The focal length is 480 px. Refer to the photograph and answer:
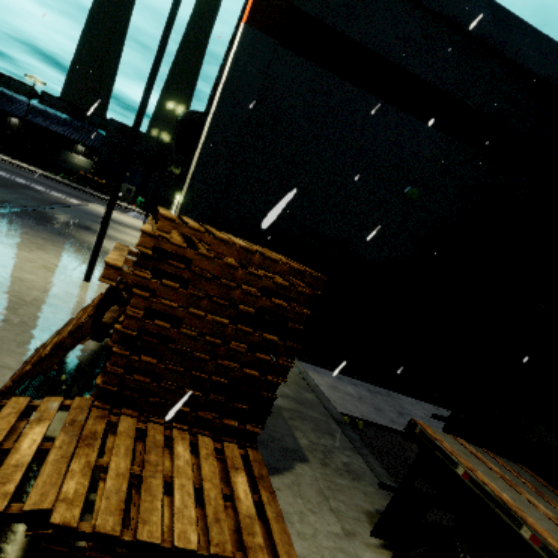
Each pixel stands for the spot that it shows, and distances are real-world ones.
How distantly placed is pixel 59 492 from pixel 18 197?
28.2 metres

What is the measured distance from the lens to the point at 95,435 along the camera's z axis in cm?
446

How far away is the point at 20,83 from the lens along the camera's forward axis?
7601 centimetres

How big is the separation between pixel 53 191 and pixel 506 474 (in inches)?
1696

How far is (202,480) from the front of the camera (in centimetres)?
441

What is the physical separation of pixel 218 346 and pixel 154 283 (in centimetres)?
98

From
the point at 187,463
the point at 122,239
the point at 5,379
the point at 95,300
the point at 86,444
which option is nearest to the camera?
the point at 86,444

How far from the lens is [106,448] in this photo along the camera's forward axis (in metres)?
4.68

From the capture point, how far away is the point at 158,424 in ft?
17.0

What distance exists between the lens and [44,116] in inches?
2838

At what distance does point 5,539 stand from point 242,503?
1.94m

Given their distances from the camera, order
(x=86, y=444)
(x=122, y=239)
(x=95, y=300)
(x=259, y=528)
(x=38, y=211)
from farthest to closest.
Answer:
(x=122, y=239) → (x=38, y=211) → (x=95, y=300) → (x=86, y=444) → (x=259, y=528)

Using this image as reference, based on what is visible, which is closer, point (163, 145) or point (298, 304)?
point (298, 304)

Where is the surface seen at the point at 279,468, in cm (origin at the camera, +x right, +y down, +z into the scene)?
(0, 266, 642)

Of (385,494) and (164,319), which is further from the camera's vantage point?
(385,494)

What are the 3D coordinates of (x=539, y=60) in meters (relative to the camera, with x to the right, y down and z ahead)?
(7.33, -6.02, 14.43)

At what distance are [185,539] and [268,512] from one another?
1.03m

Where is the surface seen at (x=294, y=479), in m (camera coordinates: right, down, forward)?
(0.20, 2.75, 6.28)

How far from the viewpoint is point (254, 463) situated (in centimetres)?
512

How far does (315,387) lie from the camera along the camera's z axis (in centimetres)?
1129

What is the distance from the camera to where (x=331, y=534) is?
5268mm

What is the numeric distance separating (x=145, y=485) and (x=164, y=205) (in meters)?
63.9

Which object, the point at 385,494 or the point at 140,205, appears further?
the point at 140,205
